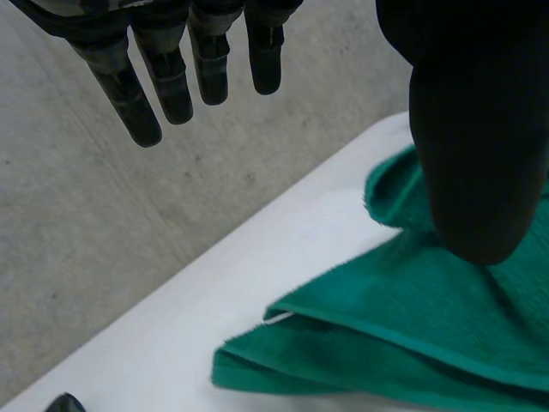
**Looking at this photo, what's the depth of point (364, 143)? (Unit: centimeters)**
78.3

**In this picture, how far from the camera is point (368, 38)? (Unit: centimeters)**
91.7

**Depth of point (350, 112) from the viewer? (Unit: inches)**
34.9

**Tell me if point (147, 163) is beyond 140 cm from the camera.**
no

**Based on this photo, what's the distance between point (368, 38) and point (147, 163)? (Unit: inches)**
27.0

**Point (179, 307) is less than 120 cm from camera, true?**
yes

